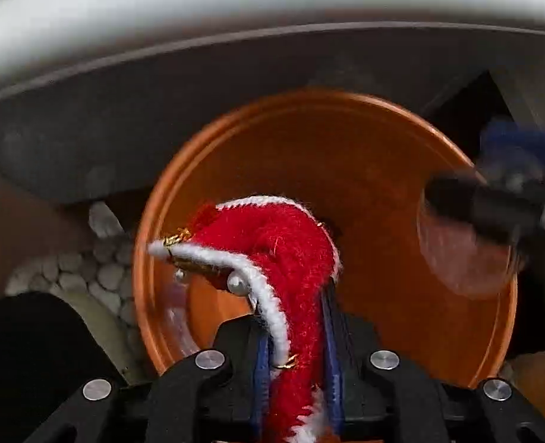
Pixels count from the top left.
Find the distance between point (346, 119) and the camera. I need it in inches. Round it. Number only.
9
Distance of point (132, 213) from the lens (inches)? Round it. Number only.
18
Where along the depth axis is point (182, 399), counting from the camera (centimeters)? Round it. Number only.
7
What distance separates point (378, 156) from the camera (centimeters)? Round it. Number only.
27
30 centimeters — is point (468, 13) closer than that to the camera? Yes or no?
Yes
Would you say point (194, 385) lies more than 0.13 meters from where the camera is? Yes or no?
No
